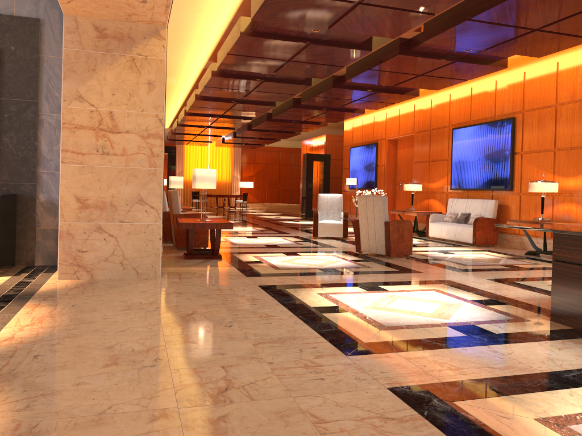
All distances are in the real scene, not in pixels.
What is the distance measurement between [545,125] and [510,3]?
3.97 metres

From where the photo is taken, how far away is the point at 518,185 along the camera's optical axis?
9.84m

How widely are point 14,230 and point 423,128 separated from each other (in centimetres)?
1007

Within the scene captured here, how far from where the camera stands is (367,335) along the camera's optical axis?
3.48 meters

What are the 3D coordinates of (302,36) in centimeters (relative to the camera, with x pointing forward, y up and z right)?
(774, 248, 17)

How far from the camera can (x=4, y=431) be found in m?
1.98

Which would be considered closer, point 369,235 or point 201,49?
point 369,235

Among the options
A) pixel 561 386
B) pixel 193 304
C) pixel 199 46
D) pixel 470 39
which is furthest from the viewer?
pixel 199 46

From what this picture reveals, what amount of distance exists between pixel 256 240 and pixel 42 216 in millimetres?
4472

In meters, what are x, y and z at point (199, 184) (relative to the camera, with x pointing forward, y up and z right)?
(6.99, 0.18, -1.27)

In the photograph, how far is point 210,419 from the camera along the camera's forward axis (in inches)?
84.2

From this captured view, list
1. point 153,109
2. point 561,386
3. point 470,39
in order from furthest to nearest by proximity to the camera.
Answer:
point 470,39 > point 153,109 > point 561,386

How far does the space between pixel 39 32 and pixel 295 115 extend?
9.61 metres

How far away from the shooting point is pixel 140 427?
205 centimetres

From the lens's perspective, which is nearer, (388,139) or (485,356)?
(485,356)

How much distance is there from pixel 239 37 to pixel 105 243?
3850 millimetres

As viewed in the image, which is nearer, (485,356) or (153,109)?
(485,356)

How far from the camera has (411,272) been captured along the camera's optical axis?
253 inches

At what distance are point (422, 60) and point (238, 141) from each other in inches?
622

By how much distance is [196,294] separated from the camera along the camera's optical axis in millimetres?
4666

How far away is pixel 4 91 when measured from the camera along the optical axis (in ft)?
19.5

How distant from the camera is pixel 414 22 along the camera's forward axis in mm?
6716

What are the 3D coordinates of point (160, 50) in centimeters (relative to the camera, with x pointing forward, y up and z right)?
(545, 159, -141)
